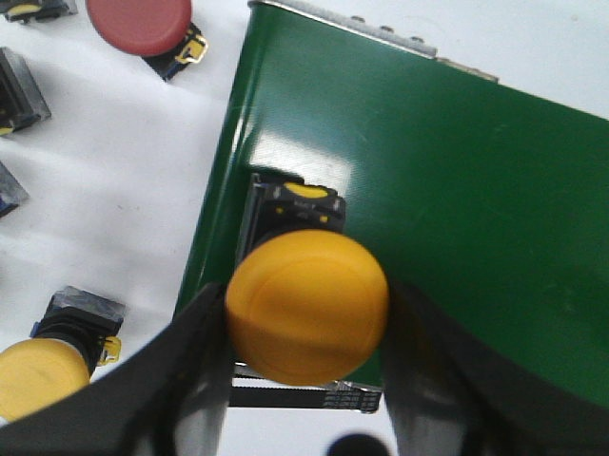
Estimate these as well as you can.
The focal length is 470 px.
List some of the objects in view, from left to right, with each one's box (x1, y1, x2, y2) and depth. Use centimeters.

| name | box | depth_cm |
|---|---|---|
| red round cap | [87, 0, 191, 57] | 17.7 |
| green plastic tray | [177, 1, 609, 407] | 21.7 |

